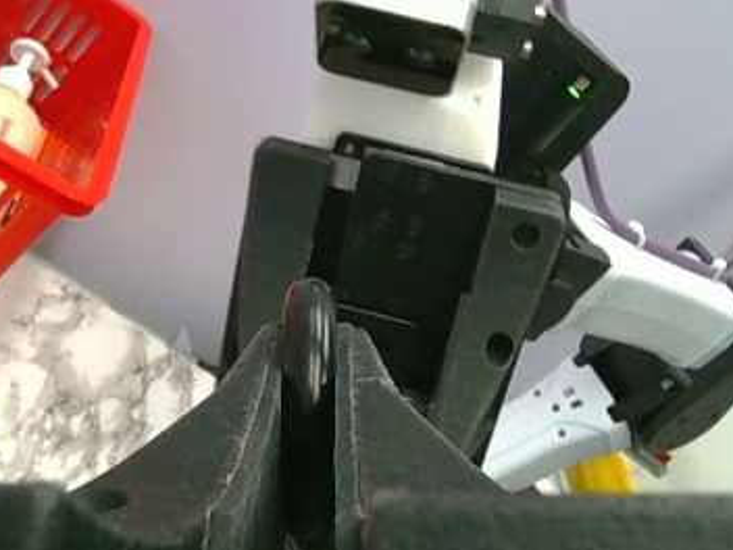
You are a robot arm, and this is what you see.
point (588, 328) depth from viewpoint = 46.3 centimeters
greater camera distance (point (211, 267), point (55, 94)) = point (211, 267)
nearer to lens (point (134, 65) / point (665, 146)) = point (134, 65)
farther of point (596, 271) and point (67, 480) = point (67, 480)
